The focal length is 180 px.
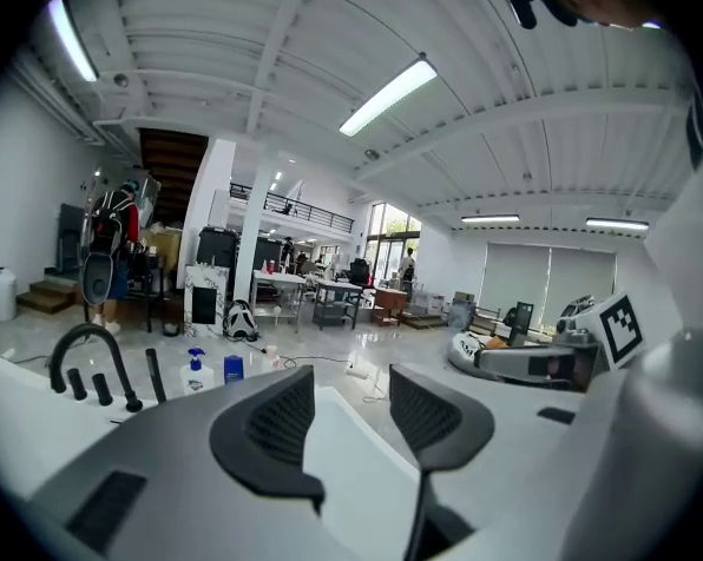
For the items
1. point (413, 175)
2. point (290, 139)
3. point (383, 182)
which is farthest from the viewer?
point (383, 182)

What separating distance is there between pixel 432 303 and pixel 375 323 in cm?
224.9

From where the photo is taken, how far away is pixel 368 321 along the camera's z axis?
12.122ft

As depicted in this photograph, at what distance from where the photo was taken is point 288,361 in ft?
5.462

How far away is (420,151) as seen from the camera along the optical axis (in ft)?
6.052

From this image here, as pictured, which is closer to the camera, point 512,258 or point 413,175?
point 413,175

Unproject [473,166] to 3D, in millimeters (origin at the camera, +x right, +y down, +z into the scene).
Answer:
(1766, -1659, 2012)

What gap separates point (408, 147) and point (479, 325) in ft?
15.323

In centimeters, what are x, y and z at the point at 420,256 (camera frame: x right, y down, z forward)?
(240.3, -84.7, 592.2)

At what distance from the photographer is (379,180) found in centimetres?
317.9

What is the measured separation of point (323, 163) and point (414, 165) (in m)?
1.442

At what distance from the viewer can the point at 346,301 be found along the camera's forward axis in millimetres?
3530

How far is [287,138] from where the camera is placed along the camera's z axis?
2104 millimetres

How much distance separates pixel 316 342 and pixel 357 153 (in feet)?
9.338

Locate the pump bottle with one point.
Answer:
[194,370]

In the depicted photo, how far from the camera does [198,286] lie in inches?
61.16

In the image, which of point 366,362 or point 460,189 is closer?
point 366,362

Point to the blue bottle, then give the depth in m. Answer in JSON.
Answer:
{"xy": [232, 368], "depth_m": 0.408}

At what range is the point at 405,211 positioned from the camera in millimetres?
3851
